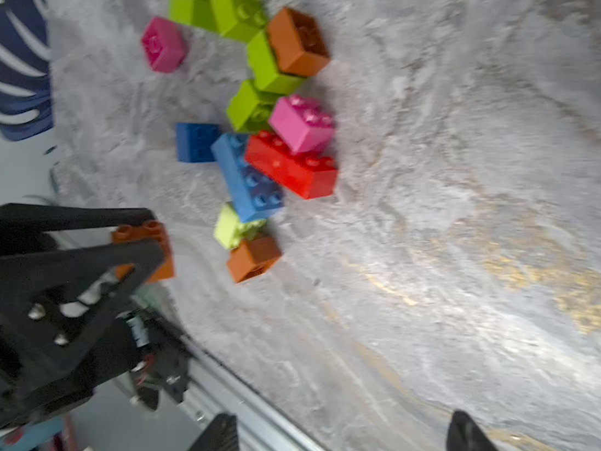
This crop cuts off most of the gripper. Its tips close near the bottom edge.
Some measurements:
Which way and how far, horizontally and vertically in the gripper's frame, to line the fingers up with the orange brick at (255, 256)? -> 7.1 centimetres left, 6.1 centimetres down
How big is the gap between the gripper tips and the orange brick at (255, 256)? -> 20.9 centimetres
